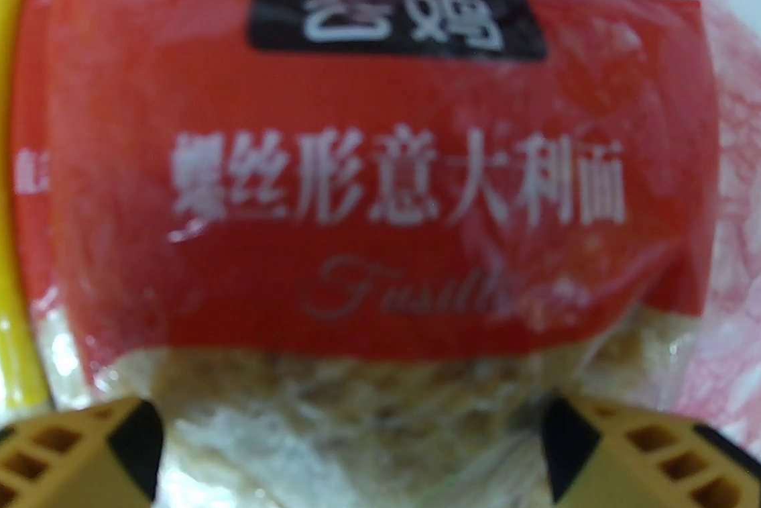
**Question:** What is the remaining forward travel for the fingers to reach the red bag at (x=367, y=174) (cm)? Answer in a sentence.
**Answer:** Moving straight along its axis, the tool tip reaches the level of the red bag at (x=367, y=174) after 0.5 centimeters.

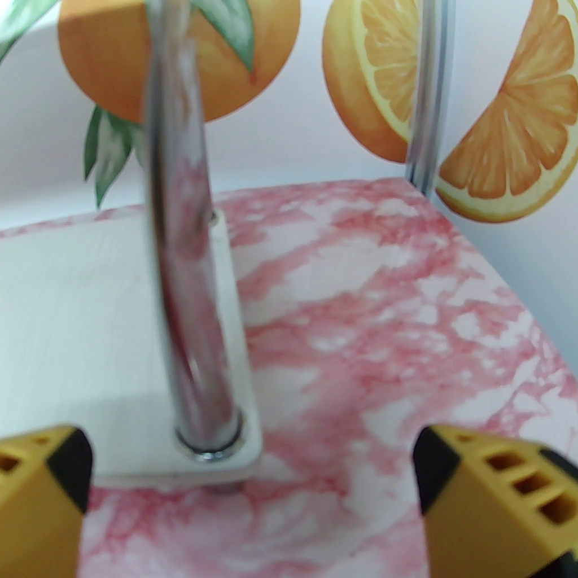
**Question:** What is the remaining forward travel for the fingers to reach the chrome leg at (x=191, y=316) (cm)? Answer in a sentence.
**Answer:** Moving straight along its axis, the tool tip reaches the level of the chrome leg at (x=191, y=316) after 1.8 centimeters.

